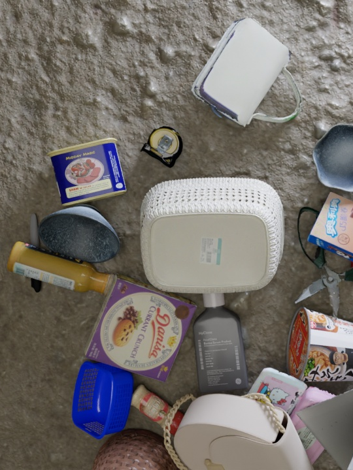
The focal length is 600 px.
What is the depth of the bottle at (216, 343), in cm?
102.0
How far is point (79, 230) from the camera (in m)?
0.98
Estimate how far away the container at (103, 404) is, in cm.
101.4
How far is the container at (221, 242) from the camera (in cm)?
96.5
